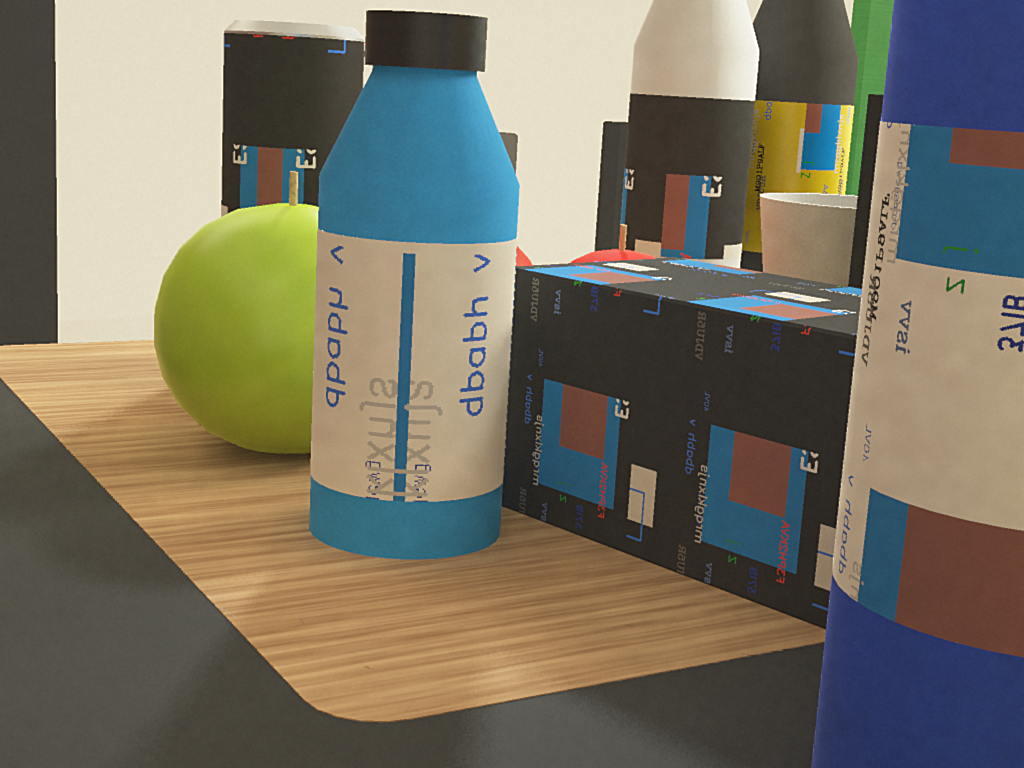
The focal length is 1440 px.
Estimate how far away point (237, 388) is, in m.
0.414
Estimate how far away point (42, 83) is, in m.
2.144
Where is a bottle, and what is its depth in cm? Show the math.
Location: (414, 301)
Edge pixels: (401, 558), (427, 12)
Size in the image = sqrt((427 - 401)^2 + (558 - 12)^2) = 547 px
True size: about 13.2 cm
Depth = focal length * true size / size in the image = 1440 * 13.2 / 547 = 34.7 cm
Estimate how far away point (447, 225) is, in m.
0.342
